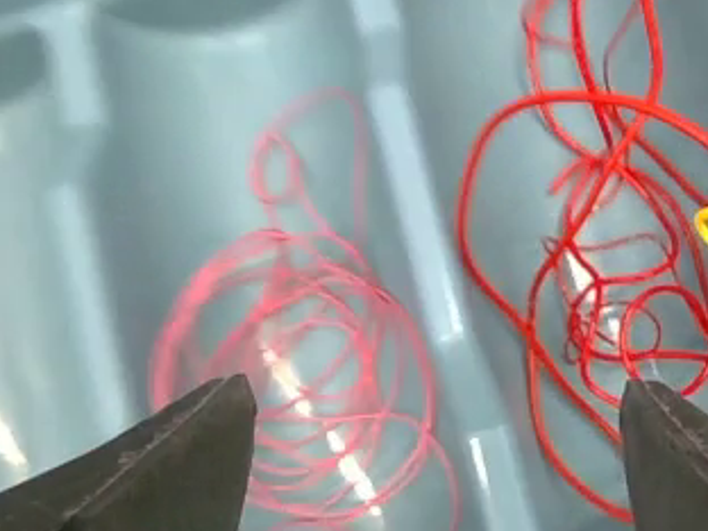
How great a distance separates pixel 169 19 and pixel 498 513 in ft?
0.78

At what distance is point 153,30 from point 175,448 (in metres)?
0.30

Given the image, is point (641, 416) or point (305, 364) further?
point (305, 364)

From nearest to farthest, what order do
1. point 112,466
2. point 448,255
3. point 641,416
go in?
point 112,466
point 641,416
point 448,255

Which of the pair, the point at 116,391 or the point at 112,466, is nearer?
the point at 112,466

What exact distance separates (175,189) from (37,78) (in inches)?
3.18

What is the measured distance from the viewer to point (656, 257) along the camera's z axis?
33.7 centimetres

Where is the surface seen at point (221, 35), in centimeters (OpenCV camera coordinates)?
(-5.5, -9.8, 39.2)

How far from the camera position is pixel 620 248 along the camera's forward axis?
34.3 cm

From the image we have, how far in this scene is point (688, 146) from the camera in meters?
0.34

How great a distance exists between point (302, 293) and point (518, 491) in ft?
0.41

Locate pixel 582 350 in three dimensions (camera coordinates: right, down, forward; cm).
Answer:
(8.8, 3.3, 33.5)

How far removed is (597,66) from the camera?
35.5cm

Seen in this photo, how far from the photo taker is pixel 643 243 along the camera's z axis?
13.38 inches

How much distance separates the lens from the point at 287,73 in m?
0.39

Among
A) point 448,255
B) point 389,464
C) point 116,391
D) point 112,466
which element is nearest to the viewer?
point 112,466

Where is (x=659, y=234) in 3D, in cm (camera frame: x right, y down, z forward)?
(12.0, -1.2, 33.9)

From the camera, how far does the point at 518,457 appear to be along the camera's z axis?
303 millimetres

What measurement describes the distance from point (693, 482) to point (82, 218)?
27.1 centimetres

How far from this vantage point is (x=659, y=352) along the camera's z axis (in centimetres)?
32.6

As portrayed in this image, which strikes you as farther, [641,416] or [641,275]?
[641,275]

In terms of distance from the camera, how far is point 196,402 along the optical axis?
133 millimetres
